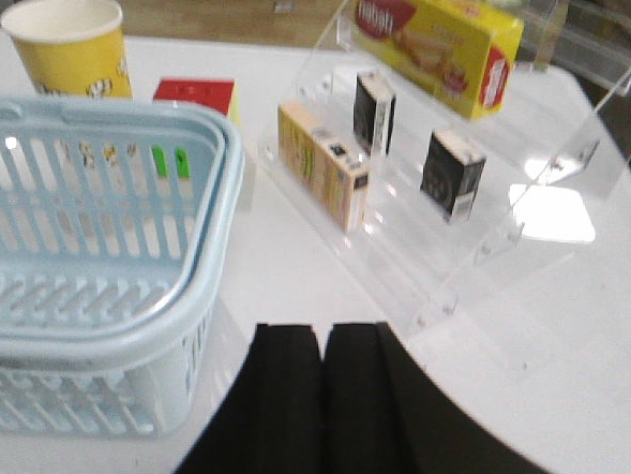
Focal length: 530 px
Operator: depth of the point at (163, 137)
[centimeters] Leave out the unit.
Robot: 40.7
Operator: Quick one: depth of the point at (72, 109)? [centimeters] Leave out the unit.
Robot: 39.9
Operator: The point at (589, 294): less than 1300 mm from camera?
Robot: Yes.
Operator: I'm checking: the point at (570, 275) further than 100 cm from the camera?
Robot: No.
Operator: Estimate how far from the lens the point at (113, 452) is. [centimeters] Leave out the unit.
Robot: 39.9
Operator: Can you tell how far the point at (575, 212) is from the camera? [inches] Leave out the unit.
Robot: 24.2
